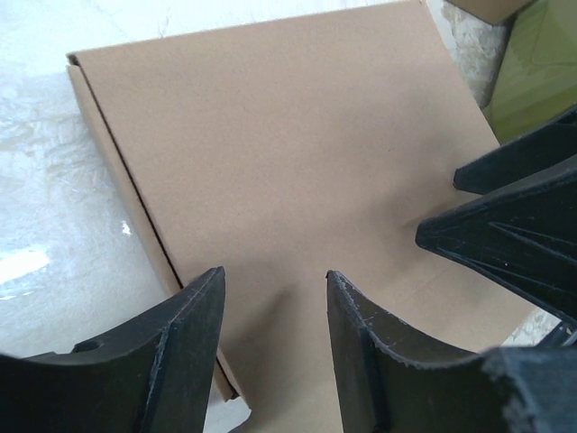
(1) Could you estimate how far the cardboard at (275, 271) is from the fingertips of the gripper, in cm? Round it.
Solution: The gap is 2 cm.
